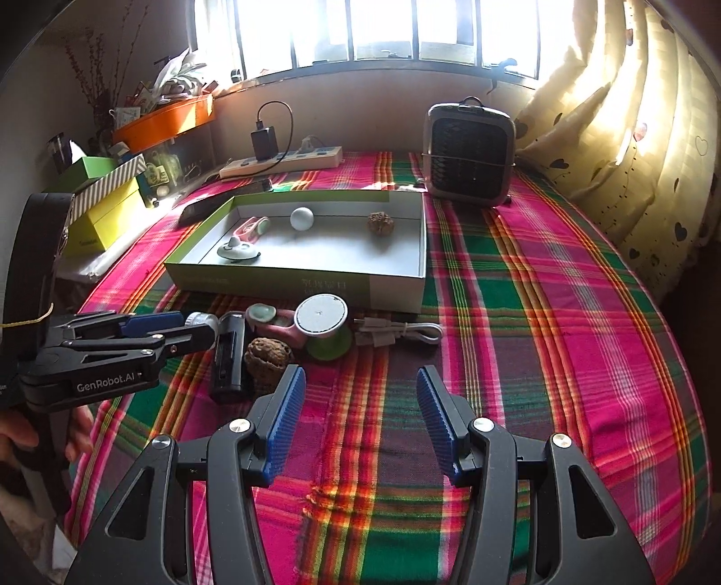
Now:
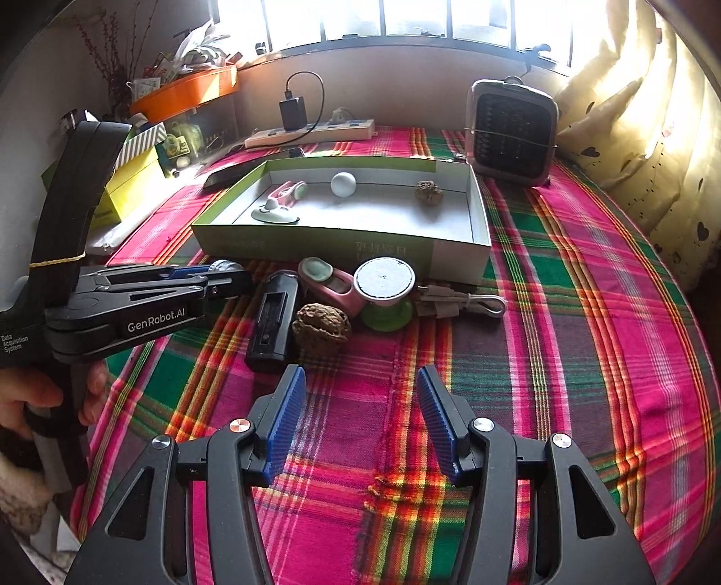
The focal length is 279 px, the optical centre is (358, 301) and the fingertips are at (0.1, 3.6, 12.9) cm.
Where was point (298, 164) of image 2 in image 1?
[262, 198]
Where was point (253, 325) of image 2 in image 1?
[213, 359]
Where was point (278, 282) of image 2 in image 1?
[228, 323]
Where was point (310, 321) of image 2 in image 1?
[259, 354]
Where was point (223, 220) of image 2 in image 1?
[192, 258]
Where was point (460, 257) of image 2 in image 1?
[398, 289]
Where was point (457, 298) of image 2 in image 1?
[393, 327]
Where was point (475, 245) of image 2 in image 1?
[409, 278]
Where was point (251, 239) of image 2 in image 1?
[215, 277]
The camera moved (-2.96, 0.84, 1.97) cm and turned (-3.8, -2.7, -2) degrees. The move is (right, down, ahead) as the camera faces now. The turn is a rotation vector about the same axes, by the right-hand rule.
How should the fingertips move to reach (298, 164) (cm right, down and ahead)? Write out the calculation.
In image 1: (262, 198)
Lens distortion: too large to triangulate
Estimated depth ~ 29.2 cm
Right of the camera ~ -7.1 cm
Down from the camera ~ -16.2 cm
Offset = (right, down, depth) - fingertips = (-7.1, -16.2, 29.2) - (0.1, 3.6, 12.9) = (-7.2, -19.8, 16.3) cm
Is that point where the fingertips would close? no
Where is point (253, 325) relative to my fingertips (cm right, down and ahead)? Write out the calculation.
In image 1: (213, 359)
Lens distortion: too large to triangulate
Estimated depth ~ 17.6 cm
Right of the camera ~ -7.0 cm
Down from the camera ~ 1.6 cm
Offset = (right, down, depth) - fingertips = (-7.0, 1.6, 17.6) - (0.1, 3.6, 12.9) = (-7.1, -2.0, 4.7) cm
Is that point where the fingertips would close? no
